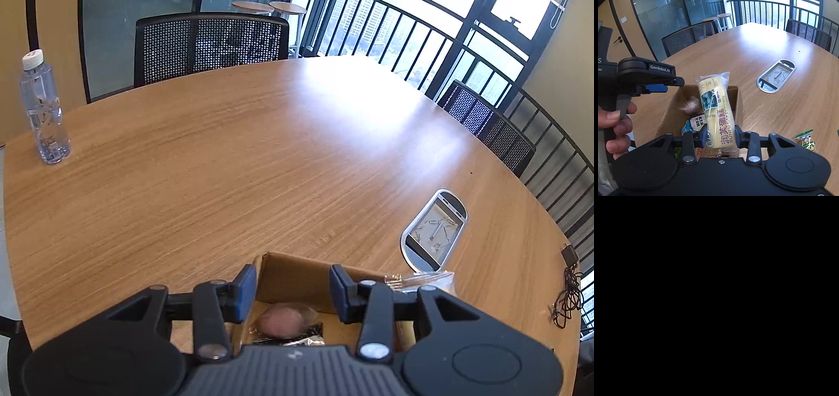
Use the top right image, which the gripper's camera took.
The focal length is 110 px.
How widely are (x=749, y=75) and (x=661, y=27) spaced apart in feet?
5.953

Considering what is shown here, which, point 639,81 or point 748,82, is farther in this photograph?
point 748,82

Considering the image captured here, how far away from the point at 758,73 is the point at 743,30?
54.7 centimetres

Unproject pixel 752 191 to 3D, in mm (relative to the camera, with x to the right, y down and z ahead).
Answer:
(13, 38, 34)

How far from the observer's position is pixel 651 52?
1.485 metres

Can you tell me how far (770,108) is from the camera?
1.011 ft

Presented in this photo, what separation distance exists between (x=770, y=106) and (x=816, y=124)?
16.5cm

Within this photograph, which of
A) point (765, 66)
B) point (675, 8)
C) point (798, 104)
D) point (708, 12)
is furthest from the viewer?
point (708, 12)

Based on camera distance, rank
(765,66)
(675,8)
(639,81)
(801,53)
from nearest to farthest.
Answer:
1. (639,81)
2. (765,66)
3. (801,53)
4. (675,8)

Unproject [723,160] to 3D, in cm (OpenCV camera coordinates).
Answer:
(0.1, 3.4, 5.7)

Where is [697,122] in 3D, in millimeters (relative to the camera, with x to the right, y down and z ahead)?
(-60, 57, 277)

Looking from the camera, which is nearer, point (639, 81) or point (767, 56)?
point (639, 81)

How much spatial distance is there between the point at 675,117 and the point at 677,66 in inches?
14.17

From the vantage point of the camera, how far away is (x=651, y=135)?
0.305 meters

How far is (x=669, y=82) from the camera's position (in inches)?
6.17

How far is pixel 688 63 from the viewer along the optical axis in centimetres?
52.7

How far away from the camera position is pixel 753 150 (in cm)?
6.7

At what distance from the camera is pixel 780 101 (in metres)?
0.316

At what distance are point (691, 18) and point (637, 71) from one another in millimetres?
2128

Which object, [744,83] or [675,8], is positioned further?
[675,8]

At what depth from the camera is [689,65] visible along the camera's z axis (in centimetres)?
51.3

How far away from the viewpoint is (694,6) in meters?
1.461

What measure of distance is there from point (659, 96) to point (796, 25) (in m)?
1.125
